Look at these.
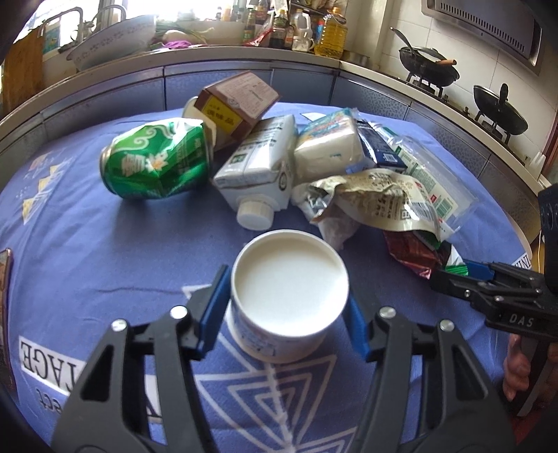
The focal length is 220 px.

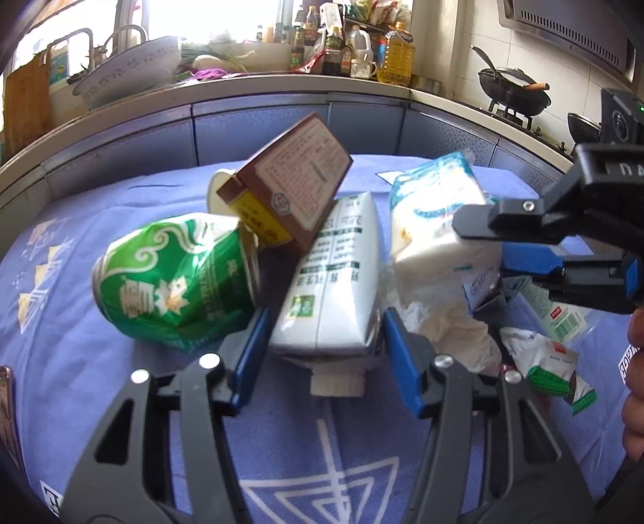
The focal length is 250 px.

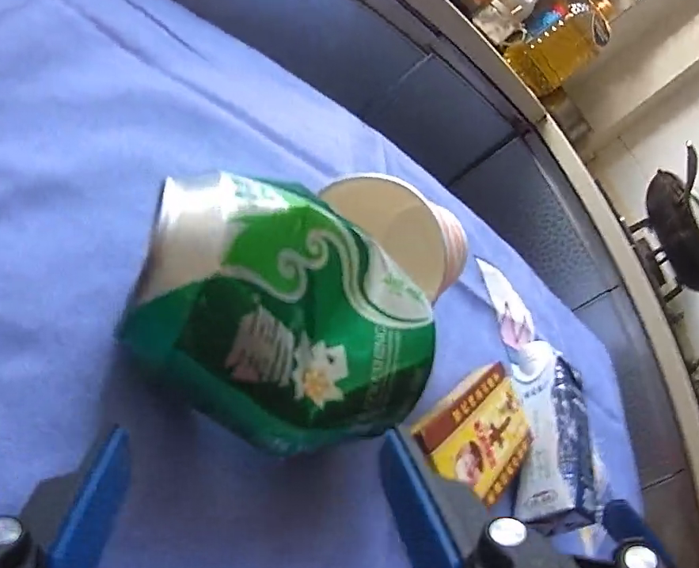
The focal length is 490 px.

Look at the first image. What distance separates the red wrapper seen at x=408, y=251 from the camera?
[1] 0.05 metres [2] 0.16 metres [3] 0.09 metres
2
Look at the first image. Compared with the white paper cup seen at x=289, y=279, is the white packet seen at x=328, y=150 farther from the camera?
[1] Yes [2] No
1
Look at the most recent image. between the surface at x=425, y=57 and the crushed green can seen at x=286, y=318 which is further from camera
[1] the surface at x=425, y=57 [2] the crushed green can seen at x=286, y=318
1
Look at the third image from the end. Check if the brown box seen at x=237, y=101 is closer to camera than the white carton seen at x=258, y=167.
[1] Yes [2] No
2
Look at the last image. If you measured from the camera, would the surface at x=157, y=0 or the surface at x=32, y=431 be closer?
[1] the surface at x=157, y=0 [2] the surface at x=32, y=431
2
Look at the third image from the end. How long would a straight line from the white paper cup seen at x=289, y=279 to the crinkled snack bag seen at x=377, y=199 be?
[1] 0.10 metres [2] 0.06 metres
1
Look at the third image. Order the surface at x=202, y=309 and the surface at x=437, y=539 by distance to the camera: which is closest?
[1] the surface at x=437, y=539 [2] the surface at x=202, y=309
1
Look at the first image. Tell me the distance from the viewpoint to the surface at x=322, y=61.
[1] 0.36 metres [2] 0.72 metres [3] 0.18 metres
2
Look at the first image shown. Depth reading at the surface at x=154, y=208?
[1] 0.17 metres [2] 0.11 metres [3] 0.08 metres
1
